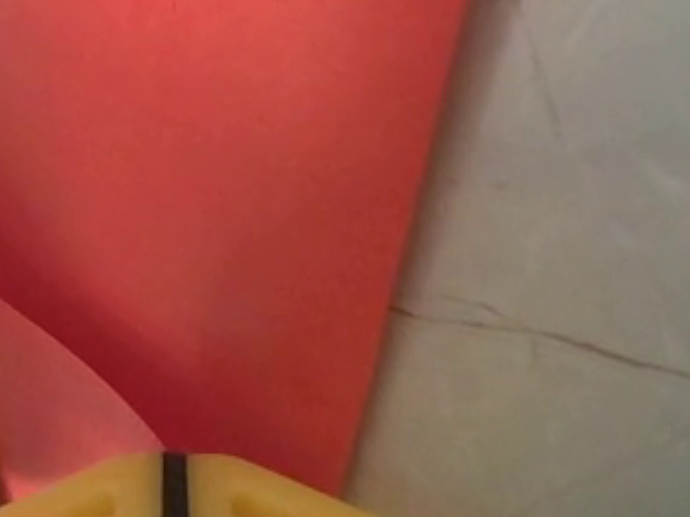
### distance camera the spot at pixel 376,86
Round it.
7 centimetres

### How far from the camera would you say the spot at pixel 167,28 is? Round it.
9 centimetres

### the depth at the spot at pixel 81,508? Round it.
8 centimetres

### If I'm looking through this camera, how far away is the spot at pixel 547,13? Round it.
7 centimetres

### Measure the straight-line distance from the spot at pixel 81,508 to the spot at pixel 547,13. Round it.
5 centimetres

### Find the depth of the spot at pixel 488,440. Round it.
8 centimetres

